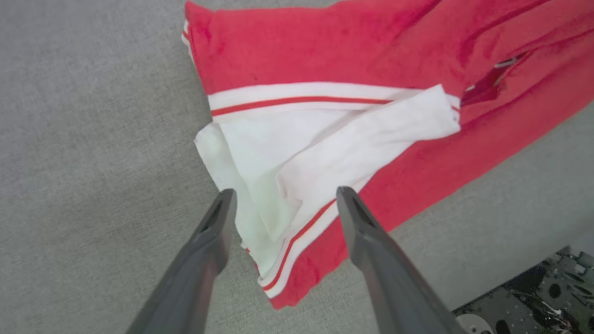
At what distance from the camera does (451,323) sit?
2.14 inches

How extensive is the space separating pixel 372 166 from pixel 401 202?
1.58 inches

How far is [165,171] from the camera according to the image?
185 mm

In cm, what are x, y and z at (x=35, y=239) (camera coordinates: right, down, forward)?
(-19.1, 5.4, 17.1)

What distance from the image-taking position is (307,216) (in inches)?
7.29

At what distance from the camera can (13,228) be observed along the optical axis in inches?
6.72

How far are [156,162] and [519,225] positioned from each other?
0.309 meters

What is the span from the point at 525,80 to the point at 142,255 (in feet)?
1.108

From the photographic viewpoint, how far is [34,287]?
17.0cm

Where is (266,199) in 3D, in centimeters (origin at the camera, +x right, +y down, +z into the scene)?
(-2.2, 2.3, 18.0)

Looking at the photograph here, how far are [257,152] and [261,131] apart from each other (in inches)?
0.60

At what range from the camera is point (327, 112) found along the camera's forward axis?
18.7cm

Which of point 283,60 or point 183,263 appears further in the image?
point 283,60

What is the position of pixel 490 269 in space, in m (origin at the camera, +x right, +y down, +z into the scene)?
(0.166, 0.088, 0.220)

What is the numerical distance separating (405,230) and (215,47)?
0.201 meters

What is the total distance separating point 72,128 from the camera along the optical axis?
0.181 meters

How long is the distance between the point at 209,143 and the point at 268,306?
0.132 meters

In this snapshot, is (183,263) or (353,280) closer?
(183,263)

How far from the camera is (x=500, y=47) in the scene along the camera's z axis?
20.5cm

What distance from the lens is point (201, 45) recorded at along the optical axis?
0.169 m
